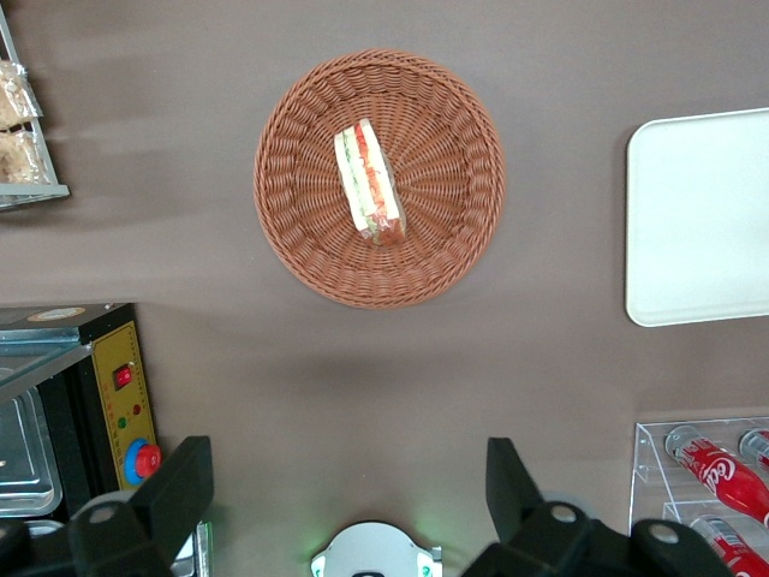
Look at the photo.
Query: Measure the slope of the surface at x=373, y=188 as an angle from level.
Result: about 41°
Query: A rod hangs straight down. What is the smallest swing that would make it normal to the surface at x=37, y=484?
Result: about 7°
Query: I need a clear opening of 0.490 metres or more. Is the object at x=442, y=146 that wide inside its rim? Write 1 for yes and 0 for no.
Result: 0
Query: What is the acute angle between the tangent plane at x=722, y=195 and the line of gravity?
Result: about 90°
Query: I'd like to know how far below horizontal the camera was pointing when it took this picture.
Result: about 77°
